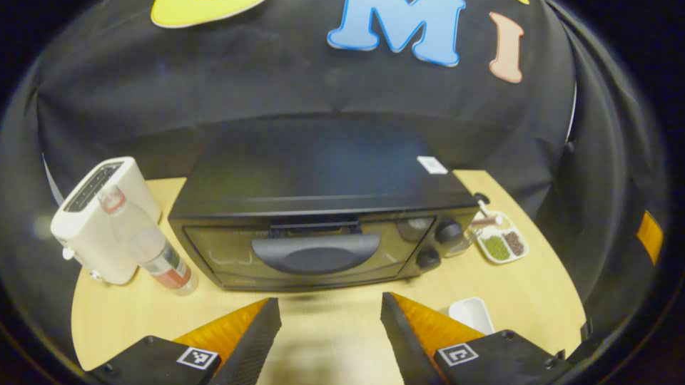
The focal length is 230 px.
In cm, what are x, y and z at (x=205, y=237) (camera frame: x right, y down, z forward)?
(-13.2, 5.0, 18.9)

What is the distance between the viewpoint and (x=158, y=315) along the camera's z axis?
214 millimetres

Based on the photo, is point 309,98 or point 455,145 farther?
point 455,145

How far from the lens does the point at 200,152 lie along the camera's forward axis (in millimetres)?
525

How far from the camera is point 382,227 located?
0.22 metres

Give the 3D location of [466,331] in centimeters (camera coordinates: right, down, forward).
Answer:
(6.5, 7.9, 8.2)

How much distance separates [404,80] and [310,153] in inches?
16.32

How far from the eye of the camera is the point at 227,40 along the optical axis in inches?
13.82

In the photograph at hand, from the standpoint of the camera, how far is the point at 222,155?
10.06 inches

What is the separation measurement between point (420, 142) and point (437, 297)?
28.7 centimetres

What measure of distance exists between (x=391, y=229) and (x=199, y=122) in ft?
1.74

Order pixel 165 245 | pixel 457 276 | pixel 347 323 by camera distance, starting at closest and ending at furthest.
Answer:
pixel 165 245 < pixel 347 323 < pixel 457 276

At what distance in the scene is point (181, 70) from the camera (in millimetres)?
359

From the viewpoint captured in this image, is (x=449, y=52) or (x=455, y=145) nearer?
(x=449, y=52)

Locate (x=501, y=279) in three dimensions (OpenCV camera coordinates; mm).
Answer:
(332, 198, 353)

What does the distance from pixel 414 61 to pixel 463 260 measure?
0.54 meters

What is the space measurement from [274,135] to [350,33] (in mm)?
356

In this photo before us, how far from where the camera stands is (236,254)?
214mm

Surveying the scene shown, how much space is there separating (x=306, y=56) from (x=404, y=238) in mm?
472

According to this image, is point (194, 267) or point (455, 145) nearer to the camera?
point (194, 267)

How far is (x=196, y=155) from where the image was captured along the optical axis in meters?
0.53

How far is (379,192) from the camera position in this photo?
0.729 feet

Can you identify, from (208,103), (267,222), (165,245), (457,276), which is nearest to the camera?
(267,222)
